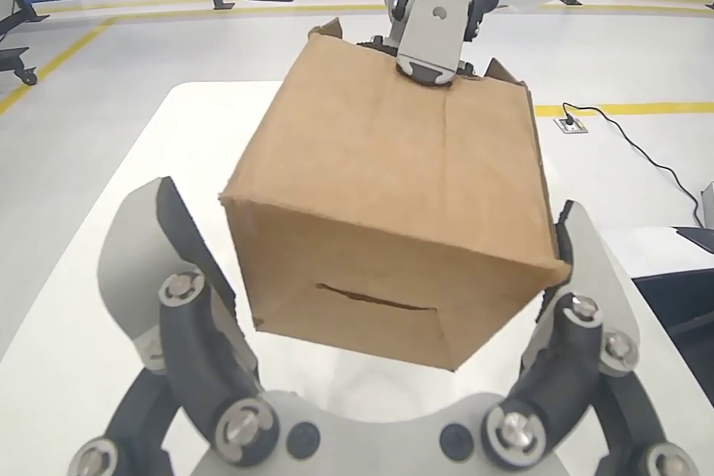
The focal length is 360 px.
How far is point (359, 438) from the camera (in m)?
0.058
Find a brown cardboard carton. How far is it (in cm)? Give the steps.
Location: (390, 221)
Endpoints: (240, 161), (554, 241)
Size in the image = √((554 − 240)² + (241 − 161)²) = 324 px
True size ≈ 8.3 cm
Distance from the camera = focal length × true size ÷ size in the image = 360 × 8.3 ÷ 324 = 9.2 cm
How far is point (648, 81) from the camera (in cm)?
201.6
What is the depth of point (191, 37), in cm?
235.0
